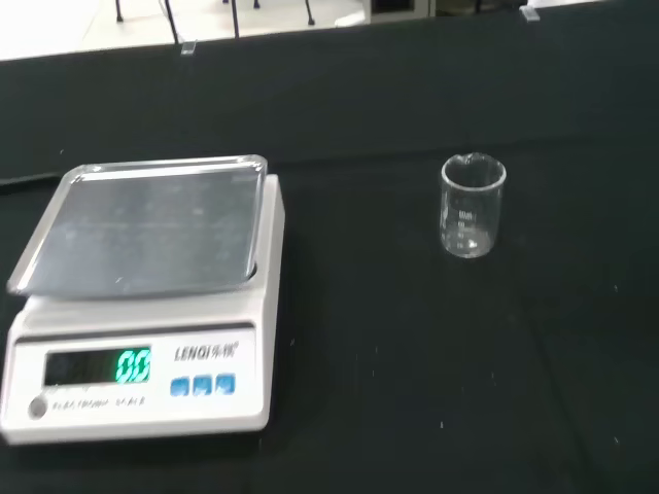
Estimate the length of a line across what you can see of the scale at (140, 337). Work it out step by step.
Real span ≈ 19.1 cm
Edge pixels: (26, 303), (277, 294)
Apparent span = sqrt((277 - 26)^2 + (303 - 294)^2) = 251 px
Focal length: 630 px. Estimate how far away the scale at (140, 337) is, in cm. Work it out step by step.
Distance = focal length * real span / apparent span = 630 * 19.1 / 251 = 47.9 cm
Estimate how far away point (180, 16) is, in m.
2.841
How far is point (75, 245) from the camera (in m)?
0.504
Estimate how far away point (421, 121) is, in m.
0.739
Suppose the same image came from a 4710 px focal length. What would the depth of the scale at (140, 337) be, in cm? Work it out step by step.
Distance = focal length * real span / apparent span = 4710 * 19.1 / 251 = 358.4 cm
